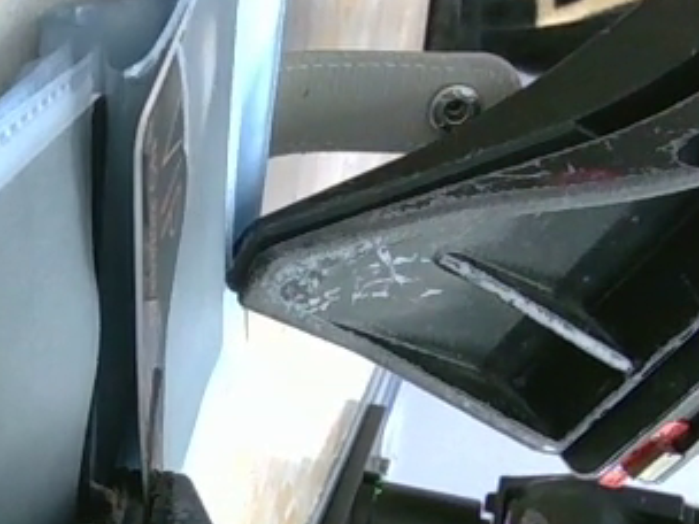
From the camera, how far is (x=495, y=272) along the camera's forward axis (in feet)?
0.639

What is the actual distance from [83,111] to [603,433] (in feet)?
0.461

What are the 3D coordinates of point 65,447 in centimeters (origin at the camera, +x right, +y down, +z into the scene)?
(-3.4, 2.2, 11.6)

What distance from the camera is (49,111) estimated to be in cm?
9.8

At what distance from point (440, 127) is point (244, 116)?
6.0 cm

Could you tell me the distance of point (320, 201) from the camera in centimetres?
18.1

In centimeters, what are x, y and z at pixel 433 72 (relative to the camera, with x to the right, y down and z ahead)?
(1.6, -4.0, 22.3)

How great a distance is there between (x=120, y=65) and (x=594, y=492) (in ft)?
1.356

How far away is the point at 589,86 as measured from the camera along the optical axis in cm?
19.9

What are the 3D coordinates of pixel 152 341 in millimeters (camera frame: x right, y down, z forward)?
(-27, 11, 133)

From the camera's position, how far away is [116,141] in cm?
11.2

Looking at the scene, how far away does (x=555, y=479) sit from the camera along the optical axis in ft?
1.608

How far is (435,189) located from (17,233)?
100 mm

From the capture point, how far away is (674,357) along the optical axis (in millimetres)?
209

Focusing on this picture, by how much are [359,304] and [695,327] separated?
6.5cm

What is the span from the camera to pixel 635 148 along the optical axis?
187 mm

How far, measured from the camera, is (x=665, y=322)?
209mm
